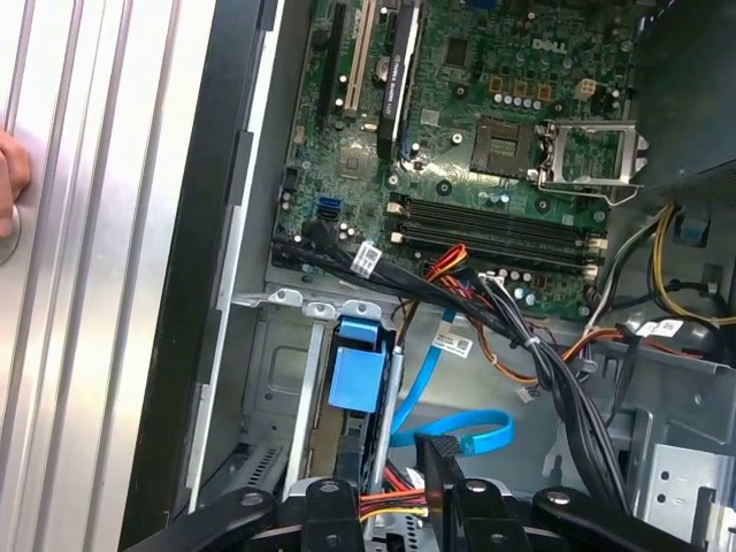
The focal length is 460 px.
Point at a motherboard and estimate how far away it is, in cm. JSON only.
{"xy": [430, 104], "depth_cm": 34.6}
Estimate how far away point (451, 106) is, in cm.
34.6
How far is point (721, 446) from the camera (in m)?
0.201
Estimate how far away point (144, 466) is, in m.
0.185
